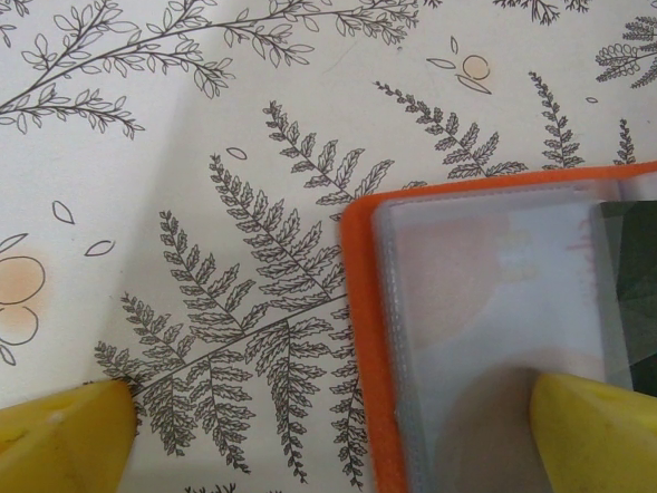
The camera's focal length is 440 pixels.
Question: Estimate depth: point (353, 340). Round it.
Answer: 10 cm

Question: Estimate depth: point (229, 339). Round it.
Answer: 10 cm

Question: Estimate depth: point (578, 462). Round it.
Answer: 8 cm

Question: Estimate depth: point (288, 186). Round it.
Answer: 11 cm

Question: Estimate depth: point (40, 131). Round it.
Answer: 10 cm

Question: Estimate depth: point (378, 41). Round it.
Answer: 11 cm

